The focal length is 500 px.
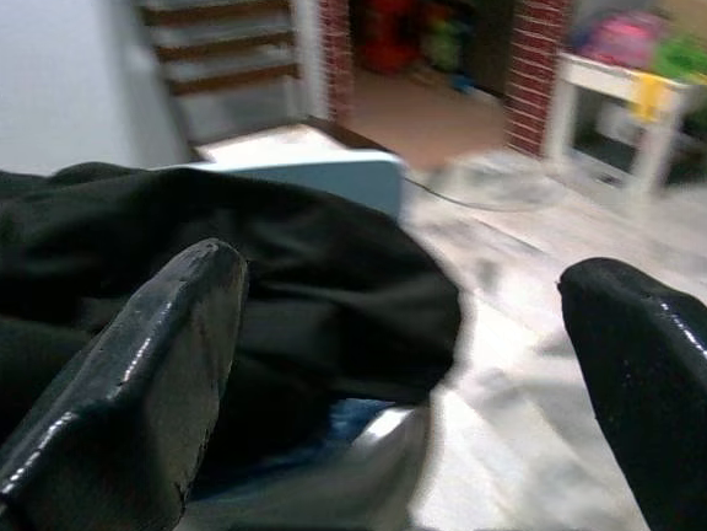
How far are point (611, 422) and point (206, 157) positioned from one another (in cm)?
111.9

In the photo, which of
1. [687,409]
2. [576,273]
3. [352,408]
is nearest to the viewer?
[687,409]

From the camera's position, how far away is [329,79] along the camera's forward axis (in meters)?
1.376

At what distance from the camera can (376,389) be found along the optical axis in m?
0.330

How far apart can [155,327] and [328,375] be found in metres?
0.254

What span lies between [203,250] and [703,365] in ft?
0.261

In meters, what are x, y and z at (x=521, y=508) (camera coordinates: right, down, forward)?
(0.292, 0.423, 0.861)

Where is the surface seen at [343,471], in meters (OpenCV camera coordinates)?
(-0.007, 0.132, 0.320)

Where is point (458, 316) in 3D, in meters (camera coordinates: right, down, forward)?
(0.085, 0.042, 0.404)

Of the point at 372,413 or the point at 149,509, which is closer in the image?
the point at 149,509

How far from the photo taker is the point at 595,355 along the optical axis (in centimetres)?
8.9

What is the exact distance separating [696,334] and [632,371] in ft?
0.041

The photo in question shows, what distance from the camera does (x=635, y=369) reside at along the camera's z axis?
7.6 centimetres

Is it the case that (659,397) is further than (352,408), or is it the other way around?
(352,408)

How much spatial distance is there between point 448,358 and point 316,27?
1.168 metres

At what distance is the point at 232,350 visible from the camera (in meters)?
0.094

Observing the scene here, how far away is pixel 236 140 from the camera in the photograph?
3.902ft

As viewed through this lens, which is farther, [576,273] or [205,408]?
[576,273]

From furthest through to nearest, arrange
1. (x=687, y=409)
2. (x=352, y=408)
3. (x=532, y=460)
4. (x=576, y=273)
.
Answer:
1. (x=532, y=460)
2. (x=352, y=408)
3. (x=576, y=273)
4. (x=687, y=409)

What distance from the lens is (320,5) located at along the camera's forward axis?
1.273 m

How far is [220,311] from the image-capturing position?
0.087 m

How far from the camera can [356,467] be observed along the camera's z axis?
12.85 inches

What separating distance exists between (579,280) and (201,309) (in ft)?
0.234
